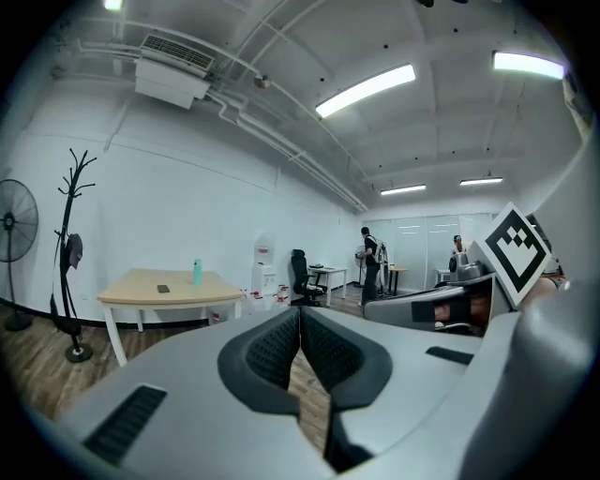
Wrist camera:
Find the depth of the spot at 323,291.
approximately 2.88 meters
What depth would a depth sensor at the camera report for the spot at 417,180?
approximately 5.09 meters
Is it the case that the spot at 239,197 lies farther from the camera than the spot at 226,313? Write 1 for yes and 0 for no.
1
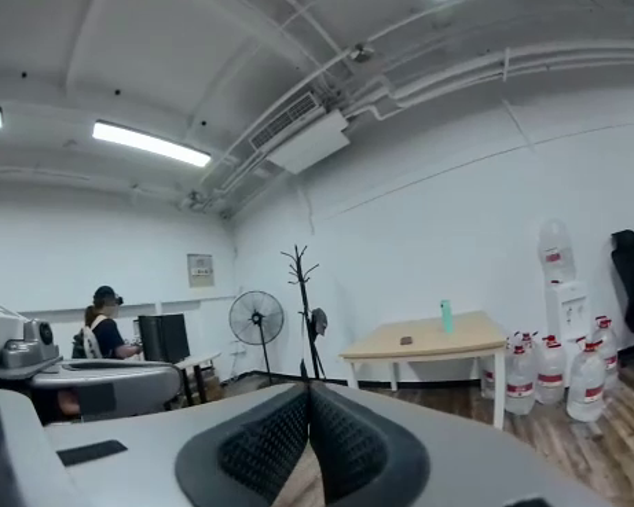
Find the depth of the spot at 217,399.
approximately 2.53 meters
What depth would a depth sensor at the camera report for the spot at 330,227?
approximately 3.05 meters
Is it the case that the spot at 212,124 lies farther from the camera than the spot at 164,269? Write 1 for yes and 0 for no.
0
